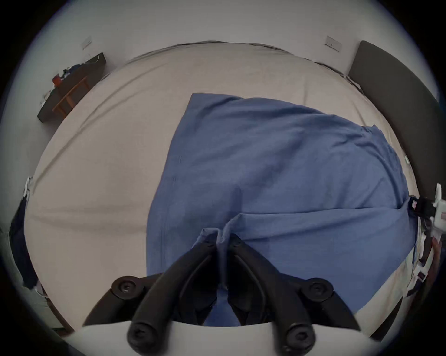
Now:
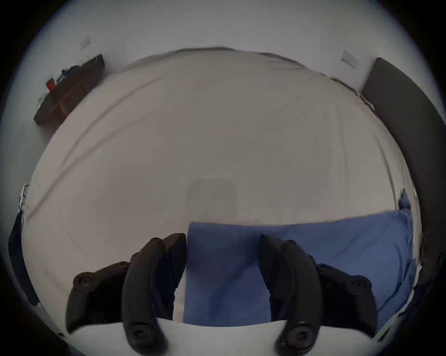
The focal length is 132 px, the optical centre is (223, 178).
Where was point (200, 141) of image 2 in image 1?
[192, 90]
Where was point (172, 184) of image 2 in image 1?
[174, 107]
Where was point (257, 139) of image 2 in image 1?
[230, 87]
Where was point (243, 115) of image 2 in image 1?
[222, 78]
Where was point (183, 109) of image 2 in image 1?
[182, 79]
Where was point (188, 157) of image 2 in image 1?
[185, 96]
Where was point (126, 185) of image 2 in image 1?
[143, 113]
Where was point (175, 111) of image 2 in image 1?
[177, 80]
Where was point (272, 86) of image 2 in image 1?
[249, 64]
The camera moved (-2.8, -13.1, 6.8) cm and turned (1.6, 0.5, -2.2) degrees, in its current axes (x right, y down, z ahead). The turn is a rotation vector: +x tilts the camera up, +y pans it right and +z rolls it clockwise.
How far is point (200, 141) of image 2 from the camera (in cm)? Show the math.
Same point in image 1: (192, 90)
Lens distortion: too large to triangulate
Depth ≈ 16.9 cm
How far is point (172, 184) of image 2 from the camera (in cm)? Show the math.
Same point in image 1: (174, 107)
Lens distortion: too large to triangulate
Depth ≈ 13.8 cm
